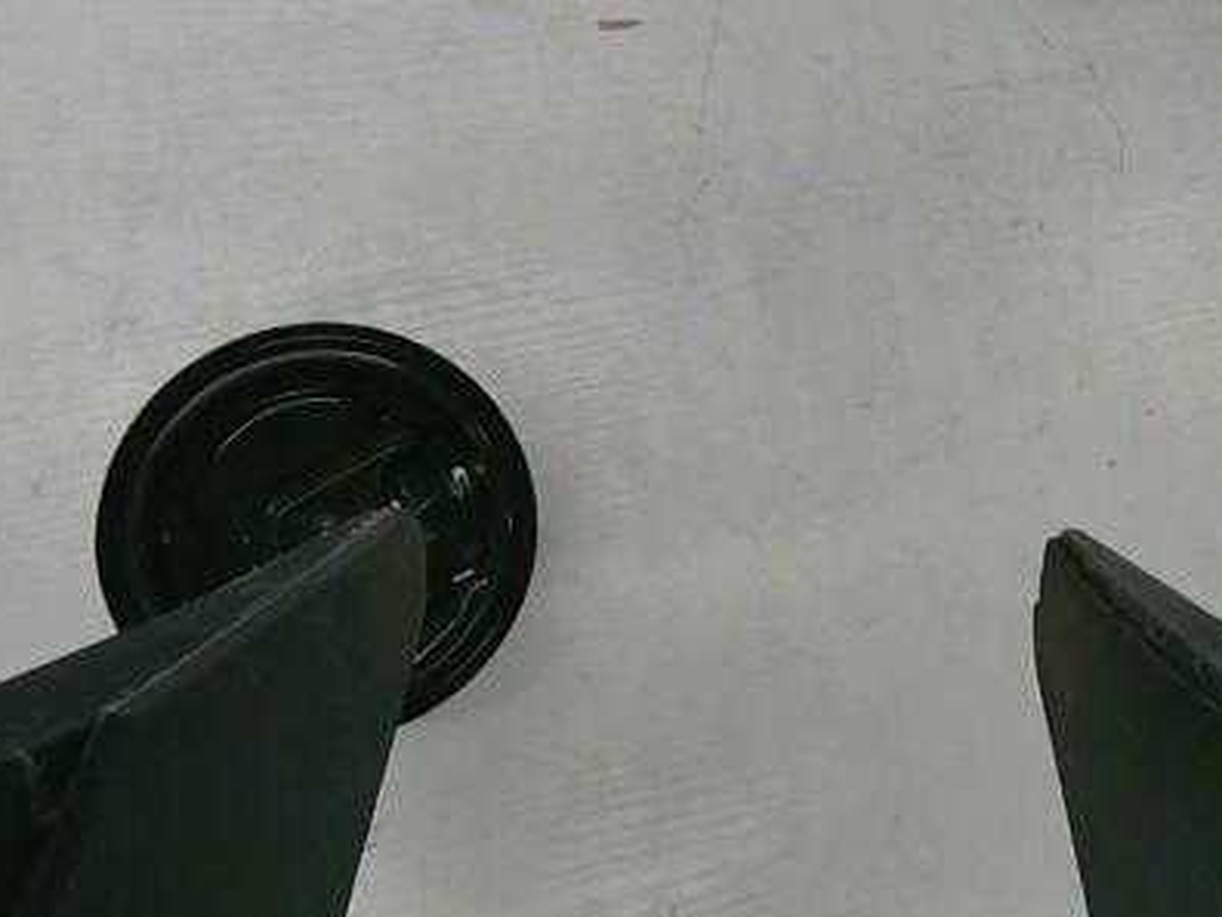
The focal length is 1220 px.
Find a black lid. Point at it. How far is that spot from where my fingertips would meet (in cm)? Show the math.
Where the fingertips would meet: pixel (724, 549), depth ≈ 14.9 cm
Black lid: pixel (300, 427), depth ≈ 27.3 cm
Forward = object depth - fingertip depth = 27.3 - 14.9 = 12.4 cm
Right of the fingertips ≈ -10.0 cm
Down from the fingertips ≈ -1.3 cm
Total distance = √(forward² + right² + down²) = √(12.4² + (-10.0)² + (-1.3)²) = 16.0 cm
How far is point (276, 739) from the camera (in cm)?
10.7
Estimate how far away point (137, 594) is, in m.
0.25
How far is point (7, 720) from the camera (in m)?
0.08
